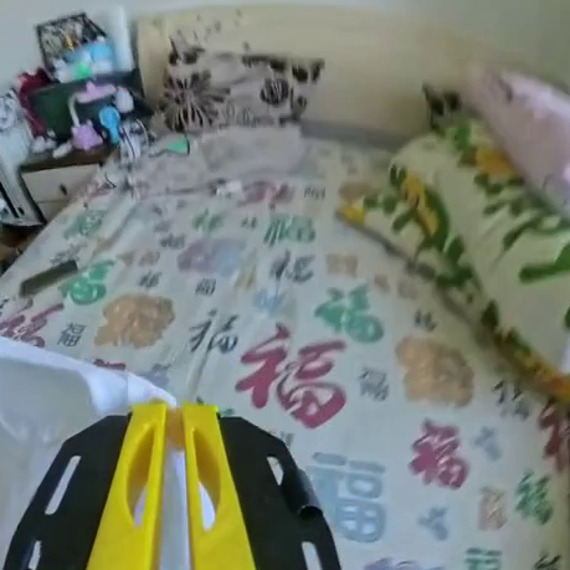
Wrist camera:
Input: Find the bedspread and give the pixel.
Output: [325, 357]
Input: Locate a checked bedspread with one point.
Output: No checked bedspread visible
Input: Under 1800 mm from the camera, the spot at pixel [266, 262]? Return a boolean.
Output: True
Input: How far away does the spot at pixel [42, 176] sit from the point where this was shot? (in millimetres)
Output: 1451 mm
